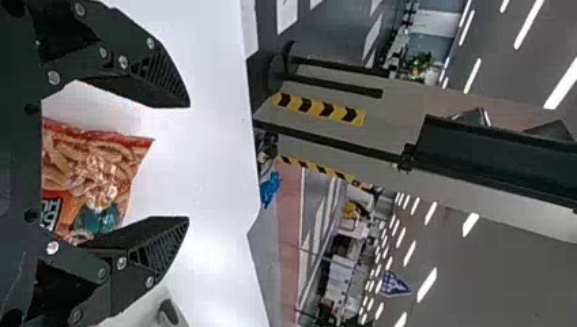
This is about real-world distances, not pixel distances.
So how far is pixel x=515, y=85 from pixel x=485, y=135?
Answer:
Roughly 433 cm
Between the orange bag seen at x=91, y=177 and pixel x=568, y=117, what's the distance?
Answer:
Roughly 318 cm
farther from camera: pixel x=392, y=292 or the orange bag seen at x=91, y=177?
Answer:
Pixel x=392, y=292
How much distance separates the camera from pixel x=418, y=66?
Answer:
Roughly 968 cm
